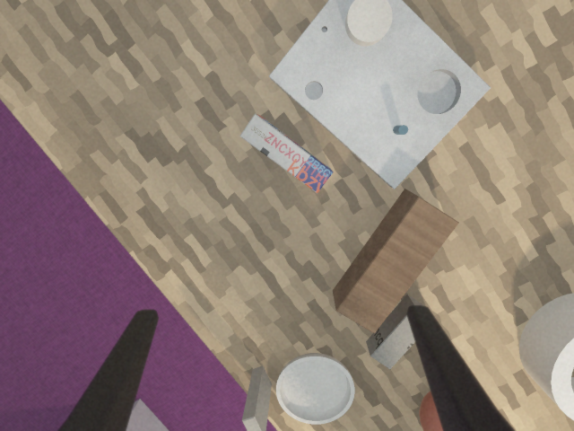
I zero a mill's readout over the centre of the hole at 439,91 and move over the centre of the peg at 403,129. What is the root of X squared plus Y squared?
4.3cm
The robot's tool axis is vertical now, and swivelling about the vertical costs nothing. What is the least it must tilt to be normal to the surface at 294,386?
0°
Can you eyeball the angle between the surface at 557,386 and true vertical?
90°
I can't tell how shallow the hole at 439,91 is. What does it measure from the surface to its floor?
1.0cm
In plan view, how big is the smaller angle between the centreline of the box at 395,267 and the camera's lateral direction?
58°
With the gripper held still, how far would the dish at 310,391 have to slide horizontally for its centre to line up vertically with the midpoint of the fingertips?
20.6cm
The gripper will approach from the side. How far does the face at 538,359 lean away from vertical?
0°
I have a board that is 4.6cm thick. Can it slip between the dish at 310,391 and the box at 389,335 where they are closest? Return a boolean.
False
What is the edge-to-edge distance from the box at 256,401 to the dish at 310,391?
0.5cm
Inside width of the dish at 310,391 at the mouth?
7.1cm
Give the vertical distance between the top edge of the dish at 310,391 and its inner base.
0.9cm
